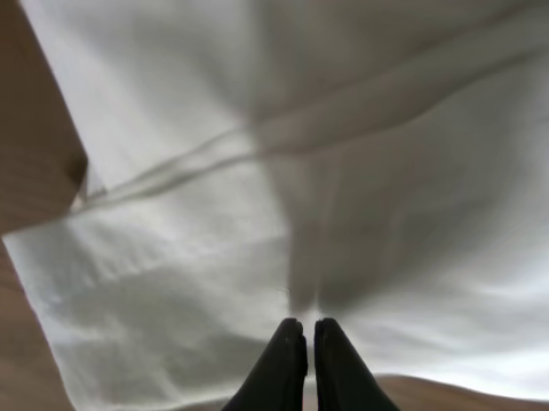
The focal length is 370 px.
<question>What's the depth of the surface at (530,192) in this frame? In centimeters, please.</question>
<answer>8.5cm</answer>
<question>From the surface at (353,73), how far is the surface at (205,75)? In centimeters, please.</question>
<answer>3.4cm</answer>
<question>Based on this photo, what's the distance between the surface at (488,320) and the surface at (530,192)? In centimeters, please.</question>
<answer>4.3cm</answer>
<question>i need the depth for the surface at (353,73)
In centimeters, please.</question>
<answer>8.1cm</answer>
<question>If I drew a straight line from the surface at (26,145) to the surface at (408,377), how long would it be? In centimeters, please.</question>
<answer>14.3cm</answer>
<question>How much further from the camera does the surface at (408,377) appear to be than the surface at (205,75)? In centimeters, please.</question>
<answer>4.1cm</answer>
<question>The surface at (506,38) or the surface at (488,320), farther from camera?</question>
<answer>the surface at (488,320)</answer>
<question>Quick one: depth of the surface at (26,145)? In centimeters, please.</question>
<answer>11.1cm</answer>
